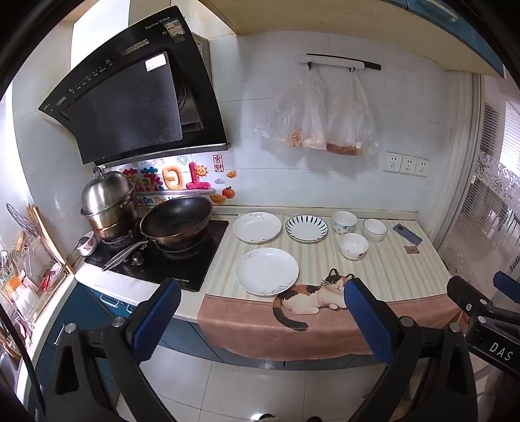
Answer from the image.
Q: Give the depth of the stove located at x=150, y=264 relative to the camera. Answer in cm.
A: Looks like 69.2 cm.
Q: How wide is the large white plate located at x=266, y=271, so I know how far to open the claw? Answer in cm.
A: Looks like 20.8 cm.
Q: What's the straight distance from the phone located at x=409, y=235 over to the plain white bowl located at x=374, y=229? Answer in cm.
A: ~20.0 cm
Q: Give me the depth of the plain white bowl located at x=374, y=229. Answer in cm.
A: 75.9 cm.
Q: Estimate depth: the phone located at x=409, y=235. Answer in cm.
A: I'd say 73.9 cm.
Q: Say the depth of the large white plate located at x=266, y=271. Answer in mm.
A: About 661 mm.
